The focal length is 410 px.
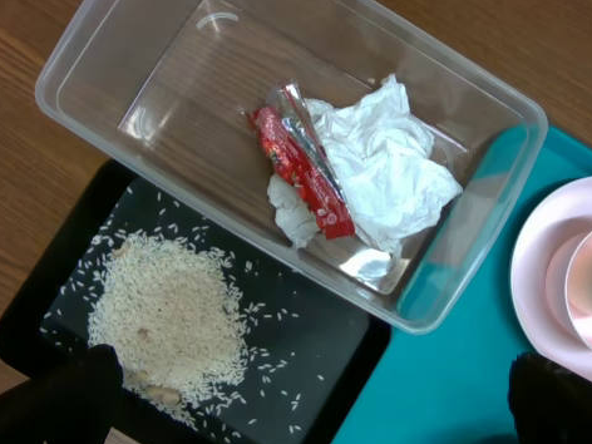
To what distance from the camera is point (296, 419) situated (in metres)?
0.356

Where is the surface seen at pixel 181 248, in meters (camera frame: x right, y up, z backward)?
(-0.100, -0.024, -0.364)

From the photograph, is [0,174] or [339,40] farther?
[0,174]

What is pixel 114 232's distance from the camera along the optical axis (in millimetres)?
366

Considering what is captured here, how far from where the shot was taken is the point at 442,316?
0.262 m

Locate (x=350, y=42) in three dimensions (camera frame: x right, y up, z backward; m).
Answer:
(0.045, 0.149, -0.335)

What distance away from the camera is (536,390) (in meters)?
0.082

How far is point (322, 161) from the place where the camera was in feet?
1.055

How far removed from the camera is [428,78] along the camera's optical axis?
0.316 metres

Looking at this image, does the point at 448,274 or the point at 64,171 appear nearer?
the point at 448,274

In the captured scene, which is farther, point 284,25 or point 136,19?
point 284,25

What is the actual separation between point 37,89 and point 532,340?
424mm

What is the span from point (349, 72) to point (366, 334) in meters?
0.241

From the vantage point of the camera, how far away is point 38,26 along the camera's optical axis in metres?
0.380

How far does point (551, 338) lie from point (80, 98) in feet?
1.421

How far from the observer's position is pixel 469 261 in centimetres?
27.4

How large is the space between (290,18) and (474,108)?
0.177m

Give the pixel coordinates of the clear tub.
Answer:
(153, 73)
